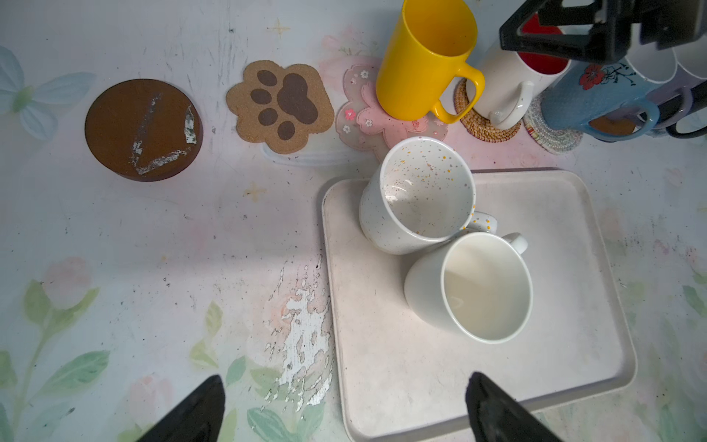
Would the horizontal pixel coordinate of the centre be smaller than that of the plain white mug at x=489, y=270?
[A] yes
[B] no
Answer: [A] yes
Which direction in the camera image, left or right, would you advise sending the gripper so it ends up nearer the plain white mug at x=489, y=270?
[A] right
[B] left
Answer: [A] right
